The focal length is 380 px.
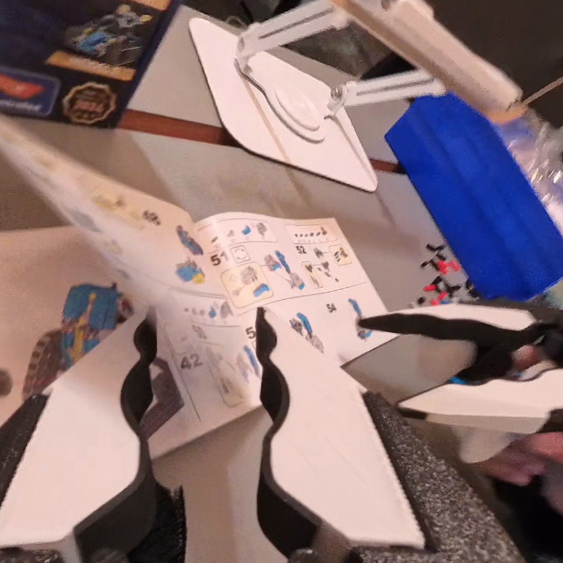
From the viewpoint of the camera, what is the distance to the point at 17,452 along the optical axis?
63 millimetres

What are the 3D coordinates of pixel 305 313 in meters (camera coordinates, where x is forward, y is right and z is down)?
(0.282, 0.015, 0.026)

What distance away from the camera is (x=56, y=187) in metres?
0.176

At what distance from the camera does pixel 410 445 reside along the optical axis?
8.0 centimetres

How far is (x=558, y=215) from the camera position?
57.2cm

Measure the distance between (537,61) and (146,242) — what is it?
0.385m

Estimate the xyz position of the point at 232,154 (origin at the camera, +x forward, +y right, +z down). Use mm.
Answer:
(343, -45, -102)

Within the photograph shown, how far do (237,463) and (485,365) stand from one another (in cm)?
18.1

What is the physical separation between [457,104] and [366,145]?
104mm

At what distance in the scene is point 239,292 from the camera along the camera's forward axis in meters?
0.249

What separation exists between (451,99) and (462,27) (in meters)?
0.221

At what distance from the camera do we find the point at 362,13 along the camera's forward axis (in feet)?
0.947

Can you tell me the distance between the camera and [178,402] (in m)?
0.179

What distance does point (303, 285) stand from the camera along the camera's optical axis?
30.1 cm

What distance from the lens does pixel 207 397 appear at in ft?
0.618

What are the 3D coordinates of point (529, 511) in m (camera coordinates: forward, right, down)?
(0.290, 0.177, 0.170)
